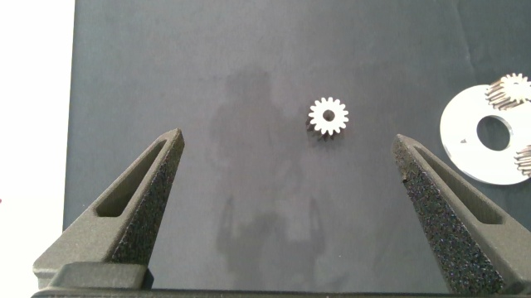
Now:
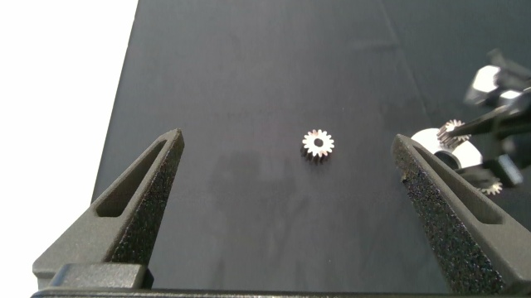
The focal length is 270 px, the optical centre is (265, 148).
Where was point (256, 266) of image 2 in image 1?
[257, 263]
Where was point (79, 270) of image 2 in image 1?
on the gripper
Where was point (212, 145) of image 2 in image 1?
[198, 120]
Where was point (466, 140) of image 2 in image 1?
[525, 102]
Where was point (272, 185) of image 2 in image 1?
[272, 169]
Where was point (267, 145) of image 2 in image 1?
[265, 116]
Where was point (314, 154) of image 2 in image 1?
[323, 131]
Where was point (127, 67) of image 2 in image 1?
[80, 16]
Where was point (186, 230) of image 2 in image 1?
[175, 226]
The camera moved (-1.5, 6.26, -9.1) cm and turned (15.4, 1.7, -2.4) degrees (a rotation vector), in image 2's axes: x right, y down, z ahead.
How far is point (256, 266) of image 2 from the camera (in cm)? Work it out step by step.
Same point in image 1: (257, 263)
Lens distortion: small
Without the rotation = (257, 263) rotated by (-15.4, -1.7, 2.4) degrees = (239, 362)
Parallax in y = 362 - 266 = 96 px
Pixels from centre = 362 - 148 = 214 px
Depth = (focal length × move down - pixels from centre × move ahead) / parallax = (270 × 6.26 - 214 × (-9.1)) / 96 = (1690.2 - (-1947.4)) / 96 = 3637.6 / 96 = 37.9 cm
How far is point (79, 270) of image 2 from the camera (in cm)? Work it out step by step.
Same point in image 1: it moves with the camera, so can't triangulate
Depth ≈ 6.1 cm
